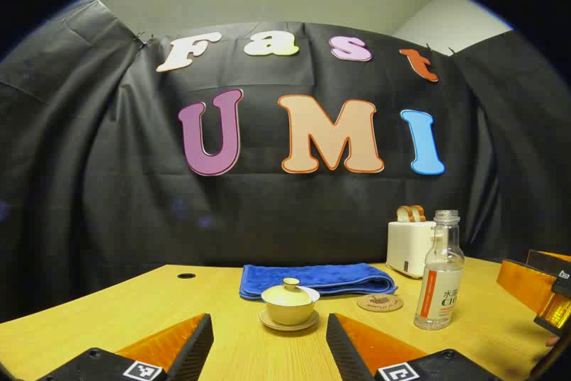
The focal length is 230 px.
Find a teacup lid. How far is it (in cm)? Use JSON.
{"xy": [283, 294], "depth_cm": 29.2}
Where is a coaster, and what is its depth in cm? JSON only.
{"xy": [377, 301], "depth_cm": 36.4}
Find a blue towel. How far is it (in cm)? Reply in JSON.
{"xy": [359, 278], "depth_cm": 42.0}
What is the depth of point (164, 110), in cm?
68.8
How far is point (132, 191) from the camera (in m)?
0.673
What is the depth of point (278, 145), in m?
0.678
